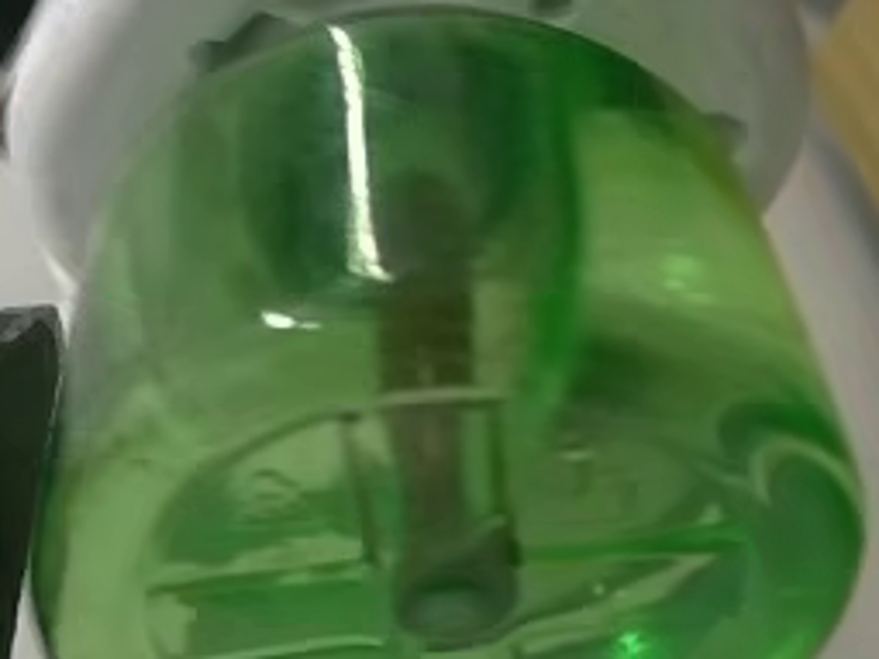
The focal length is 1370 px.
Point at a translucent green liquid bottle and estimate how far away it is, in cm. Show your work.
Position in the image: (374, 401)
Edge pixels: (69, 359), (858, 490)
Apparent size = sqrt((858 - 69)**2 + (490 - 359)**2) = 800 px
True size ~ 5.0 cm
Depth = focal length * true size / apparent size = 1370 * 5.0 / 800 = 8.6 cm
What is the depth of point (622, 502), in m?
0.08
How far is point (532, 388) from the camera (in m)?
0.07
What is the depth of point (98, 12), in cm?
10.3
